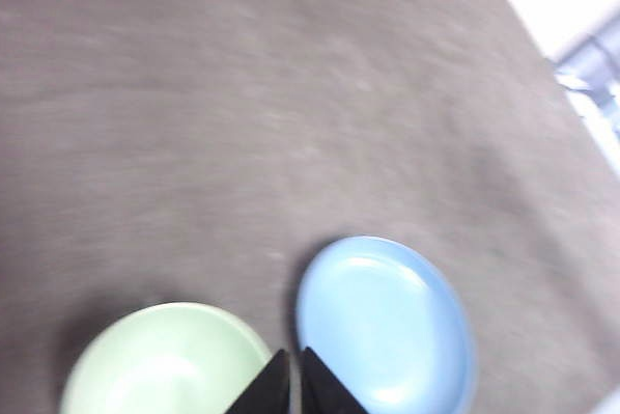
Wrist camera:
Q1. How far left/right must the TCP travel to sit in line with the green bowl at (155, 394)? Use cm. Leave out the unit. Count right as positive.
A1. -10.5

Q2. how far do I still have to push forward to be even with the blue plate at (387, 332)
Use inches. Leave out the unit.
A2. 12.0

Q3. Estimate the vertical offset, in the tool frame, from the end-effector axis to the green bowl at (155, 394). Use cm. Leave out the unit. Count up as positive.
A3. -15.1

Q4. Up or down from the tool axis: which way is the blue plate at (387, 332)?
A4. down

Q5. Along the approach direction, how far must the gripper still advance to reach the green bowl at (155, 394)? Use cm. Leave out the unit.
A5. 18.3

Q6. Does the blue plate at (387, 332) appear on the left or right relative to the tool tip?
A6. right

